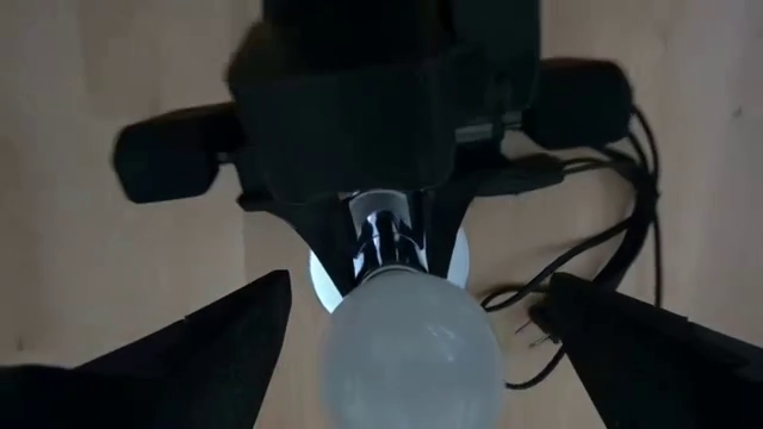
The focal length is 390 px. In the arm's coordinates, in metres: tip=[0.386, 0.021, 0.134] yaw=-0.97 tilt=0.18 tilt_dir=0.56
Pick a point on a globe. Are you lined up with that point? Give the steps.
Globe: pixel (410, 346)
Where the gripper would land: (422, 283)
Offset right in the picture: about -0.004 m
Offset up in the picture: about -0.014 m
Picture right, in the arm's axes = (cos(yaw), sin(yaw)) = (cos(-0.97), sin(-0.97)) = (0.565, -0.825)
Picture up, in the arm's axes = (-sin(yaw), cos(yaw)) = (0.825, 0.565)
Move = offset right * picture right + offset up * picture up = -0.004 * (0.565, -0.825) + (-0.014) * (0.825, 0.565) = (-0.014, -0.005) m
Target = tip + move = (0.386, 0.021) + (-0.014, -0.005) = (0.372, 0.016) m
Length of the move = sqrt((-0.014)^2 + (-0.005)^2) = 0.015 m
Lined up (within 0.02 m)? 0.015 < 0.02, so yes
